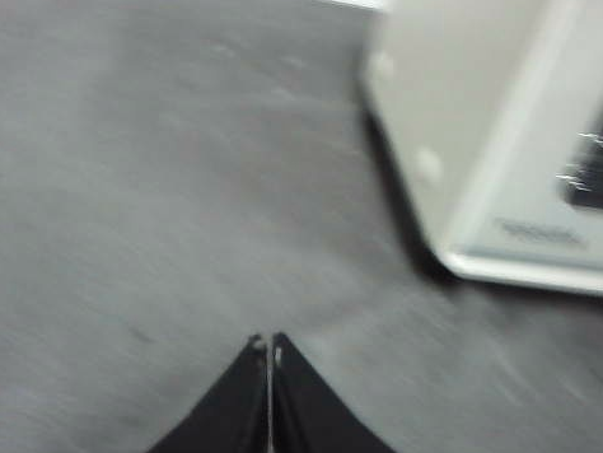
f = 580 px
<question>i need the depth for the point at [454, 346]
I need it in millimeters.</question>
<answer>282</answer>
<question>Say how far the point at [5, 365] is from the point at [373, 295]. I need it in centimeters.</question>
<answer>17.1</answer>
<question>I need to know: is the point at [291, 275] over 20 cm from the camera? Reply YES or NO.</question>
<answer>YES</answer>
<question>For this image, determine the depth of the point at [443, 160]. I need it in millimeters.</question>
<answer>287</answer>
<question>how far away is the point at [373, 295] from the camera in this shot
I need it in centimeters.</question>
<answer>29.7</answer>
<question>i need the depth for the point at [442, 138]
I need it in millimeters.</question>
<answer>292</answer>
